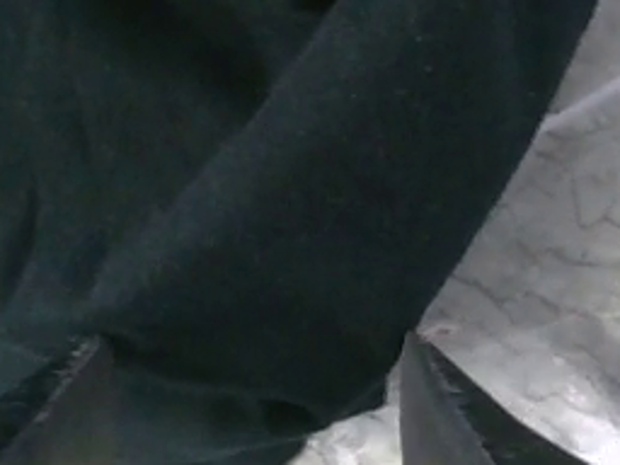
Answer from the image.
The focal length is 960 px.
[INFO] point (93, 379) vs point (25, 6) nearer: Point (93, 379).
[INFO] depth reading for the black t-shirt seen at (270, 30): 150 mm.
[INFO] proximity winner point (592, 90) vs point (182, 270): Point (182, 270).
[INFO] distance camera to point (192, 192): 138 mm.
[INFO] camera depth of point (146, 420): 164 mm.
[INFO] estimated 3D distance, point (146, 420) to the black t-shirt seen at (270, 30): 69 mm.
